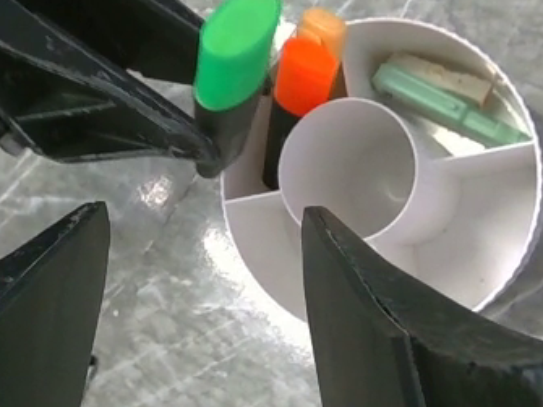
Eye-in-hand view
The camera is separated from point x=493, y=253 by 33 centimetres.
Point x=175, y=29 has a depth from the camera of 22 centimetres.
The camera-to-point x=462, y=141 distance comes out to 34 centimetres.
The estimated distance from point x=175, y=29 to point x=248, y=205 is 13 centimetres.
